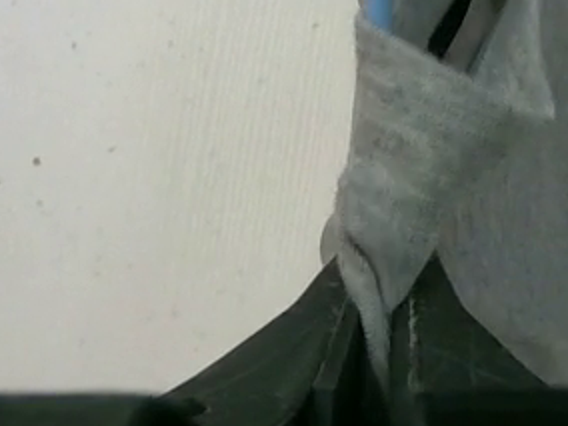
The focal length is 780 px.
depth at pixel <337, 143>: 0.389 meters
pixel <69, 311> distance to camera: 0.423 meters
camera depth of pixel <191, 25>: 0.437 meters
camera depth of pixel <249, 15>: 0.425 meters
pixel <197, 67> distance from lens: 0.429 meters
